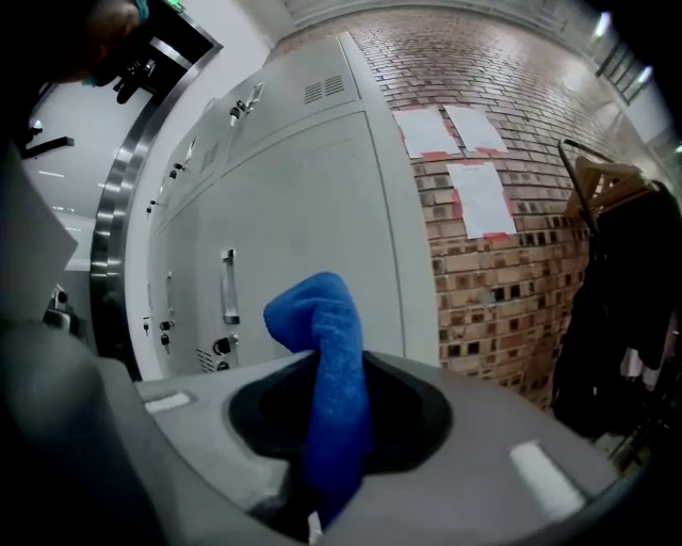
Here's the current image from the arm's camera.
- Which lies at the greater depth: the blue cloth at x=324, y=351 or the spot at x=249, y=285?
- The spot at x=249, y=285.
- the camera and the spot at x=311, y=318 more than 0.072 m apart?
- Yes.
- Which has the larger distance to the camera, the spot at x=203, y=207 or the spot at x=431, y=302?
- The spot at x=203, y=207.
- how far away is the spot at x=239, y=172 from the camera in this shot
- 0.213 m.
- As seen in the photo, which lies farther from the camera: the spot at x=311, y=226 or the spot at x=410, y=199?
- The spot at x=311, y=226.
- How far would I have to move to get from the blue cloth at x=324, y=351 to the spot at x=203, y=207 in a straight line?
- 0.351 m.
